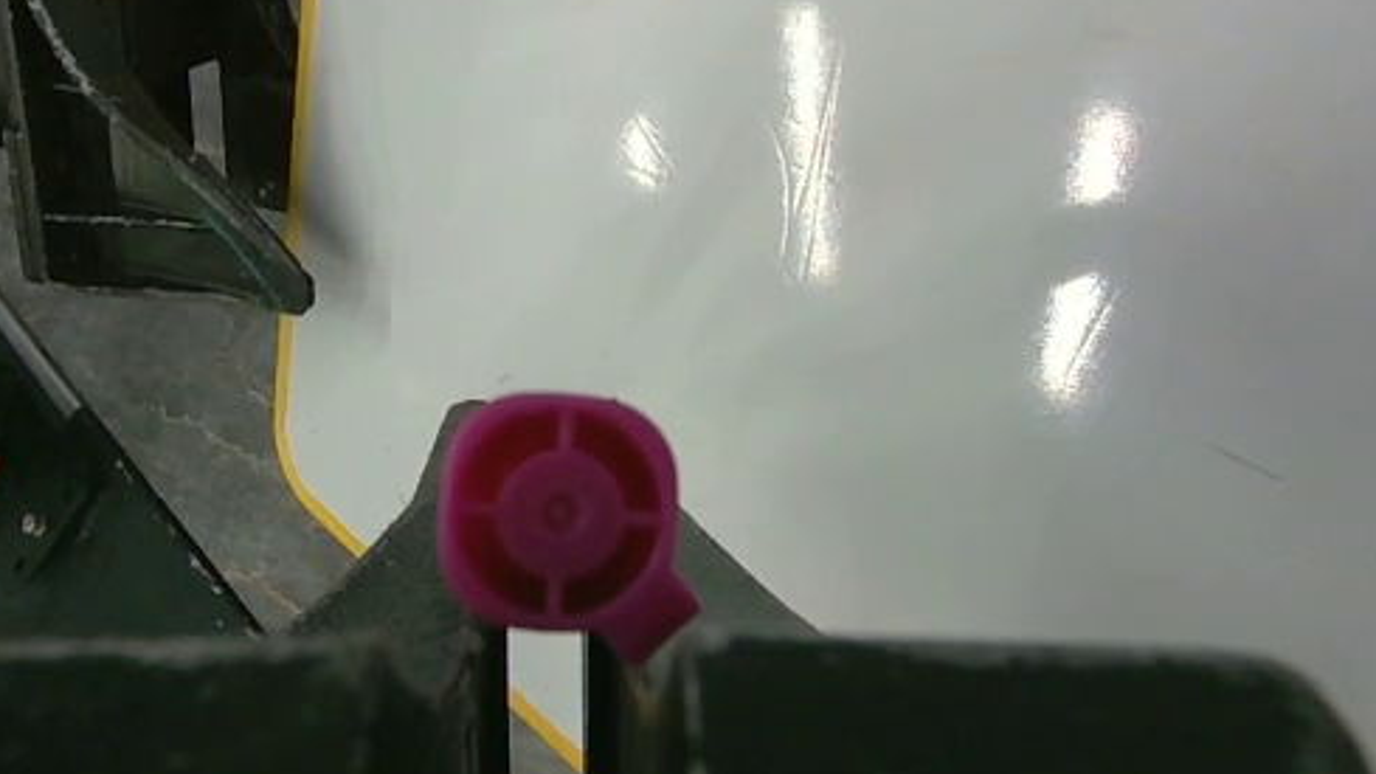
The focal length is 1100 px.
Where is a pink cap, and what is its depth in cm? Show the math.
Position in the image: (561, 482)
Opposite edges: (440, 529), (676, 529)
Size in the image = 676 - 440 = 236 px
Physical size ≈ 1.5 cm
Distance from the camera = focal length × physical size / size in the image = 1100 × 1.5 / 236 = 7.0 cm
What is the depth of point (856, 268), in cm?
21.7
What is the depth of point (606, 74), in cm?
25.1
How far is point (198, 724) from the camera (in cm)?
3.7
